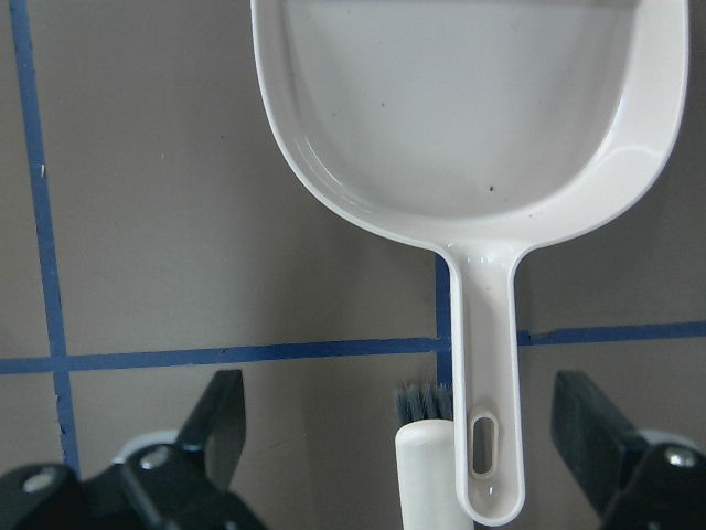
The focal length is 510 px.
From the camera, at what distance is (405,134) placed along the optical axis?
302 mm

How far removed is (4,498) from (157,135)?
0.24 meters

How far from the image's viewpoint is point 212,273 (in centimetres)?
30.3

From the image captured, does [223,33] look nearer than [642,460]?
No

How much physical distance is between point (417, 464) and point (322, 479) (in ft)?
0.26

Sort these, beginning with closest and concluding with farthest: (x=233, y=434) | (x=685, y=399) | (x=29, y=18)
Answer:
1. (x=233, y=434)
2. (x=29, y=18)
3. (x=685, y=399)

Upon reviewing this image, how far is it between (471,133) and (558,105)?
5.5 cm

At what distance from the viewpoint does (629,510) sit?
93mm

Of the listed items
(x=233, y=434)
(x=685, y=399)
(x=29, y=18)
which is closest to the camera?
(x=233, y=434)

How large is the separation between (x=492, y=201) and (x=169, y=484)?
0.26 meters

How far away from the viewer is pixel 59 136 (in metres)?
0.29

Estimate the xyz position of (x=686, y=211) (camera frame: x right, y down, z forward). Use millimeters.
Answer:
(203, -32, 314)

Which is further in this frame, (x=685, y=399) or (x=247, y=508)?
(x=685, y=399)

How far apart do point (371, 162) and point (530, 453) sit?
0.668ft

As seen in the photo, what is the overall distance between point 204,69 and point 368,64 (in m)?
0.10

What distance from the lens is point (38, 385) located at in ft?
0.99

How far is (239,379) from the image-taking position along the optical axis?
0.14m

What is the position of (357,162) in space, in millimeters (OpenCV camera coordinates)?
(0, -60, 302)

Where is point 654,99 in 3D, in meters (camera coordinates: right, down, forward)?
(0.162, -0.089, 0.277)

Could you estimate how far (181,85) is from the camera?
0.29 meters

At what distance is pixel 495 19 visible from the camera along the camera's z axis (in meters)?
0.30

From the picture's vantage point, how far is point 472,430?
23.3 centimetres

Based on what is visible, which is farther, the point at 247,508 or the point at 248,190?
the point at 248,190
